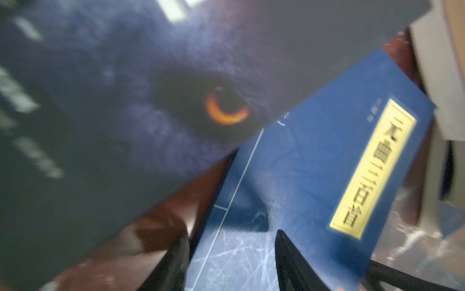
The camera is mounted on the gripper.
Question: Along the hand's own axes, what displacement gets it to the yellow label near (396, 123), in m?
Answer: Right: 0.11 m, up: 0.05 m, forward: 0.05 m.

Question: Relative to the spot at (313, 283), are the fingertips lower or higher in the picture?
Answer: Higher.

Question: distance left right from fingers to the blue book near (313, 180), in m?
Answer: Right: 0.05 m.

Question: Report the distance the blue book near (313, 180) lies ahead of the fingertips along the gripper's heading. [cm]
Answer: 2 cm.

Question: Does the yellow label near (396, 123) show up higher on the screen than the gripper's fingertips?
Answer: Yes.

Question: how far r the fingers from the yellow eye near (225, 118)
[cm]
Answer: 7 cm.

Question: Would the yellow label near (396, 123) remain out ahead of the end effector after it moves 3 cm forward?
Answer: Yes.

